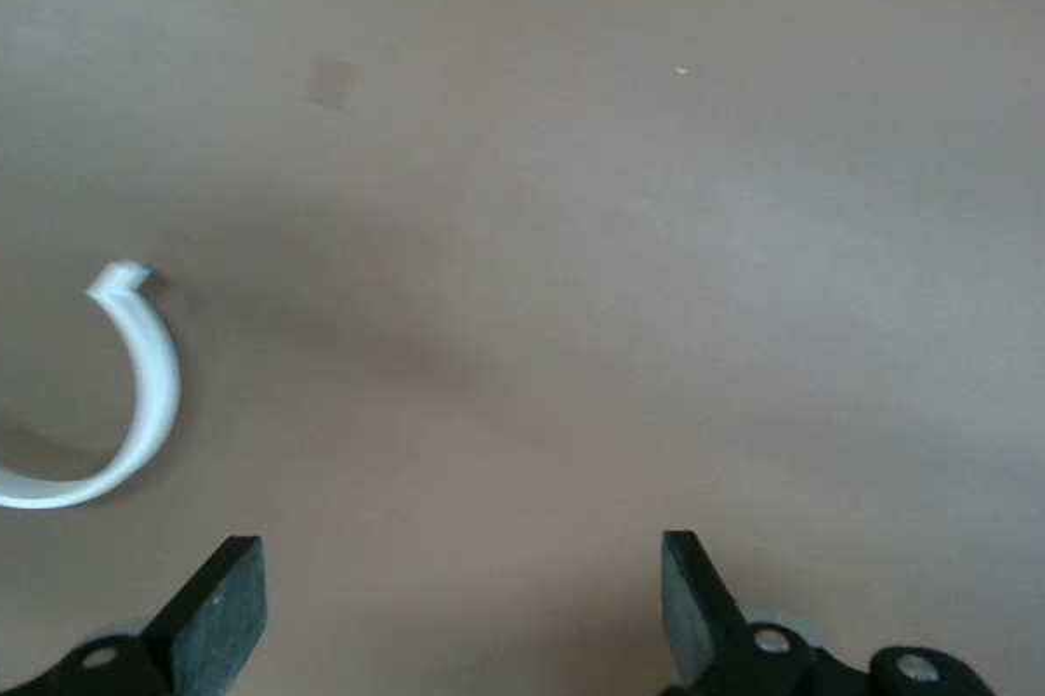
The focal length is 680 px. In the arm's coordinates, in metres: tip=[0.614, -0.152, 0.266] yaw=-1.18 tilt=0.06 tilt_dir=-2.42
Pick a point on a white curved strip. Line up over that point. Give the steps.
White curved strip: pixel (158, 396)
Going straight down, the gripper lands at: (484, 329)
Error right in the picture ≈ -0.207 m
Error up in the picture ≈ -0.037 m
Picture right, in the arm's axes = (cos(yaw), sin(yaw)) = (cos(-1.18), sin(-1.18)) = (0.381, -0.925)
Picture up, in the arm's axes = (-sin(yaw), cos(yaw)) = (0.925, 0.381)
Move = error right · picture right + error up · picture up = -0.207 · (0.381, -0.925) + (-0.037) · (0.925, 0.381) = (-0.113, 0.177) m
Target = tip + move = (0.614, -0.152) + (-0.113, 0.177) = (0.501, 0.025) m
Distance to move = √((-0.113)² + 0.177²) = 0.210 m
Lined up to begin with (within 0.02 m)? 0.210 ≥ 0.02, so no
